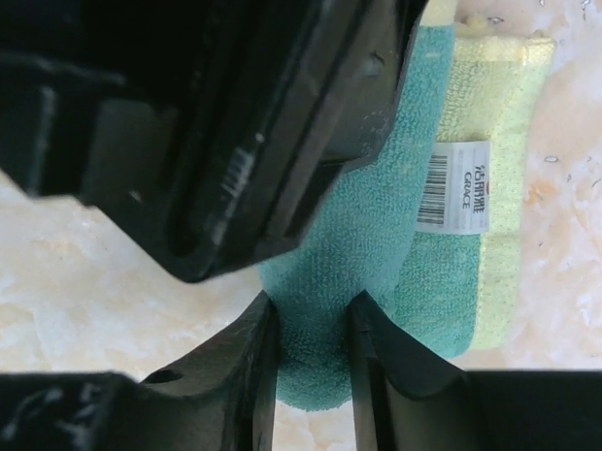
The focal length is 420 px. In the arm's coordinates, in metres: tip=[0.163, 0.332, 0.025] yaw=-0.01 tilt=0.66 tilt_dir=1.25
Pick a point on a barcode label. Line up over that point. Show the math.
Barcode label: pixel (453, 212)
Going straight down, the gripper lands at: (318, 293)
Error right in the image ≈ 0.042 m
Error up in the image ≈ 0.030 m
Image right, in the arm's axes = (cos(yaw), sin(yaw)) = (cos(-0.01), sin(-0.01)) = (1.000, -0.010)
Image up, in the arm's axes = (-sin(yaw), cos(yaw)) = (0.010, 1.000)
Move = error right * image right + error up * image up = 0.042 * (1.000, -0.010) + 0.030 * (0.010, 1.000) = (0.042, 0.030) m
New position = tip + move = (0.163, 0.332) + (0.042, 0.030) = (0.205, 0.362) m
Distance to move = sqrt(0.042^2 + 0.030^2) = 0.052 m
Lined up already (within 0.02 m)? 0.052 >= 0.02, so no
